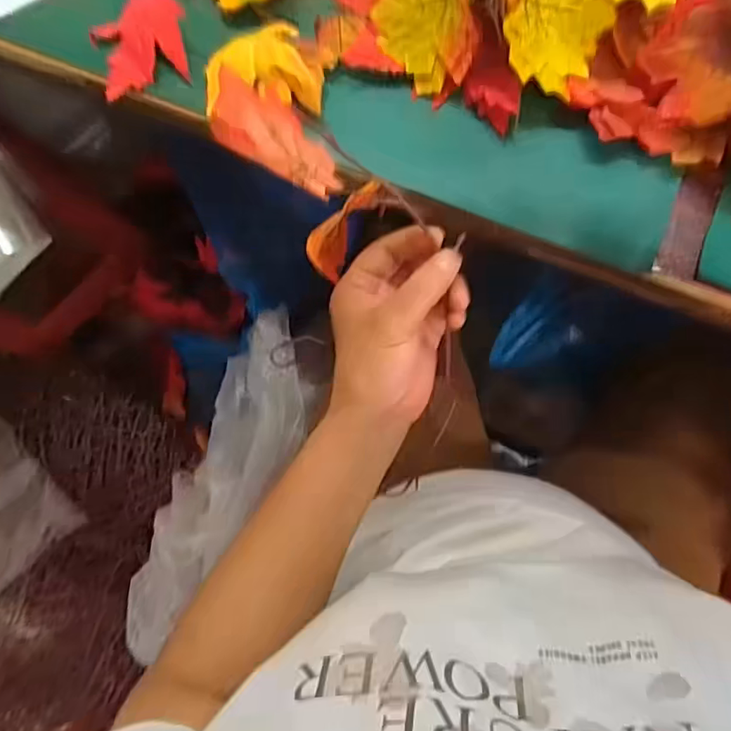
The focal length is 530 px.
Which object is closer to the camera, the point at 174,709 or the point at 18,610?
the point at 174,709

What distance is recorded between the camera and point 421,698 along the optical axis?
24.0 cm

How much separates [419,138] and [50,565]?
98.1 cm

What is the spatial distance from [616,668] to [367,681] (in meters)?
0.116

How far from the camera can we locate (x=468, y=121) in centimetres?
40.5

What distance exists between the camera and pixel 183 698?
1.072 feet

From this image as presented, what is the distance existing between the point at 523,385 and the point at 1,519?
3.014 feet

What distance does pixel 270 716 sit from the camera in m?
0.261

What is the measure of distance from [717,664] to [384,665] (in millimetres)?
152

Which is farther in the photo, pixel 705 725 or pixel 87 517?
pixel 87 517

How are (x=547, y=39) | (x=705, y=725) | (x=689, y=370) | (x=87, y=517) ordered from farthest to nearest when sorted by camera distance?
(x=87, y=517), (x=689, y=370), (x=547, y=39), (x=705, y=725)

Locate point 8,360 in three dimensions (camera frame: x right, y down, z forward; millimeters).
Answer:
(-640, -18, 1039)

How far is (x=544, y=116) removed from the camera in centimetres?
39.5

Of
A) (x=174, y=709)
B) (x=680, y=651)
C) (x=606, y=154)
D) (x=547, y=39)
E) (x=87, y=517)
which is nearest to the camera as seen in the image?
(x=680, y=651)

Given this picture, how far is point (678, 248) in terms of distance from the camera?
1.257 ft

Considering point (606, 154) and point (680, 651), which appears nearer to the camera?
point (680, 651)

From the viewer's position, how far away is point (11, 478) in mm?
1021

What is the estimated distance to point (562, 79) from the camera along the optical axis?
1.205 ft

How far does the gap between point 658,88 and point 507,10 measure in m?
0.130

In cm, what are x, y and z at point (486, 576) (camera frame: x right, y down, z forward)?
(7.8, 12.9, 33.8)

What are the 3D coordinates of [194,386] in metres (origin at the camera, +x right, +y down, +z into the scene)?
(-0.329, 0.033, 1.096)

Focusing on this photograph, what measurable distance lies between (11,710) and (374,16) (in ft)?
4.330

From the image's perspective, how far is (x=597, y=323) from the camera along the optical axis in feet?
2.137
